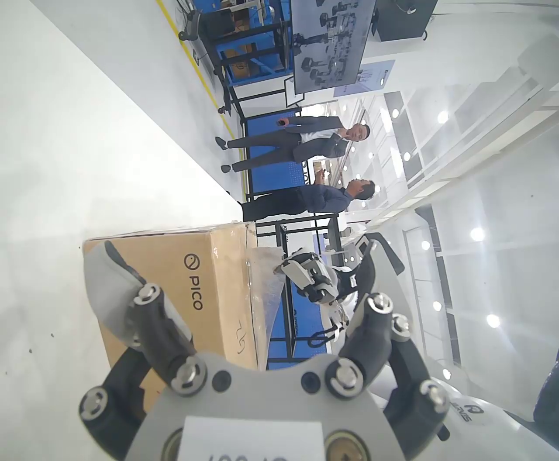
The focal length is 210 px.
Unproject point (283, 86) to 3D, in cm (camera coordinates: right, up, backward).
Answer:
(27.0, 239.5, -331.8)

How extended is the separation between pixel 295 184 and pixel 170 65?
2337mm

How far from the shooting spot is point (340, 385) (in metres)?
0.05

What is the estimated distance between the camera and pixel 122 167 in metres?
0.31

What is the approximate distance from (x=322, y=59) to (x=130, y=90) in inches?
93.05

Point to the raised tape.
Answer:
[266,279]

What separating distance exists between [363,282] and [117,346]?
290 mm

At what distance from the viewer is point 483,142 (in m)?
3.46

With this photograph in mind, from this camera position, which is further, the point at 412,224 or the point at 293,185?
the point at 412,224

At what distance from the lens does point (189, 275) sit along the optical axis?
0.723ft

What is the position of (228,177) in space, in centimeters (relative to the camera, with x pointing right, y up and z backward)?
(-52.3, 78.0, -284.5)

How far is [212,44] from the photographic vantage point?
2254 millimetres

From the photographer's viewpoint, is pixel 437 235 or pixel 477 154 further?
pixel 437 235

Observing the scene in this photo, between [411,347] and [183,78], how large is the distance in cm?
247.0

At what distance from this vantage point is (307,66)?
255.8 centimetres

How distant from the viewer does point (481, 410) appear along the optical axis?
36.1 cm

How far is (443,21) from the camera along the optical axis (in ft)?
7.99

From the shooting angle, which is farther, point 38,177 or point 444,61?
point 444,61
